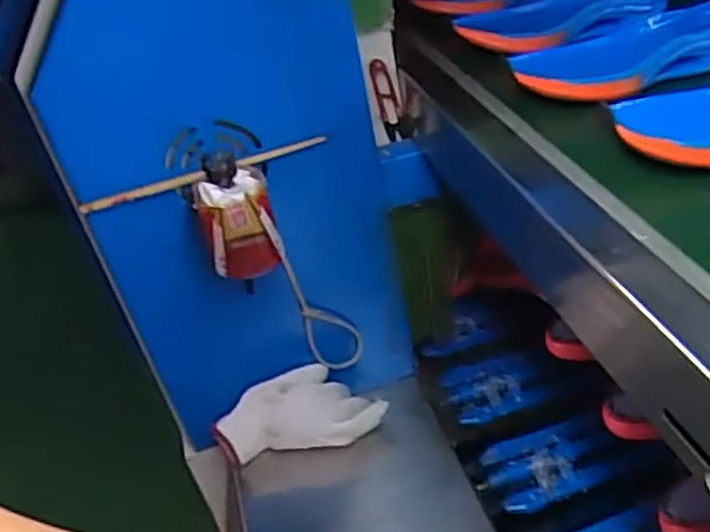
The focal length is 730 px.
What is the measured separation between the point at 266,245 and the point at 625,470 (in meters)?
0.468

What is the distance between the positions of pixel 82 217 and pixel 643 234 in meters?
0.518

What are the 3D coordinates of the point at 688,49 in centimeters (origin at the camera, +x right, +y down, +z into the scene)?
(29.9, -19.6, 61.6)

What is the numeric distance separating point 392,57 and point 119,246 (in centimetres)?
32.3

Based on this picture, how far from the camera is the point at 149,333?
0.800 meters

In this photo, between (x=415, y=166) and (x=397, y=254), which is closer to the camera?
(x=415, y=166)

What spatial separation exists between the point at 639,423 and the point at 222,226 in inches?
17.37

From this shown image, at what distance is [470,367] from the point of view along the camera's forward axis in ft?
3.092

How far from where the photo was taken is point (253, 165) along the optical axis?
0.709 metres

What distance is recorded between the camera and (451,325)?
40.41 inches

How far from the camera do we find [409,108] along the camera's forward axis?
2.497 ft

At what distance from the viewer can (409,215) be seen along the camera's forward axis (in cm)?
80.9

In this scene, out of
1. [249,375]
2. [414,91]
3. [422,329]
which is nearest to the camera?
[414,91]

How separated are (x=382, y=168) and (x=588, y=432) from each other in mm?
379

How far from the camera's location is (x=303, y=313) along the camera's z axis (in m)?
0.818

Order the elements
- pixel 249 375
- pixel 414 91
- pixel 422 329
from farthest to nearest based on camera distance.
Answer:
pixel 422 329, pixel 249 375, pixel 414 91

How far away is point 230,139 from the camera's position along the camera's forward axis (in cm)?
72.5

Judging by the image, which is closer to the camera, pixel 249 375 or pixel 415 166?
pixel 415 166

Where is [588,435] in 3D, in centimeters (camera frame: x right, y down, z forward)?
(26.7, 19.5, 80.2)

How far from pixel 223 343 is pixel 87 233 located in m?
0.175

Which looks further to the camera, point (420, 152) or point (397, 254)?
point (397, 254)

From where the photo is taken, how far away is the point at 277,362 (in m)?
0.847

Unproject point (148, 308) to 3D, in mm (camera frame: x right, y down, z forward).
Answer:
(-205, 43, 785)
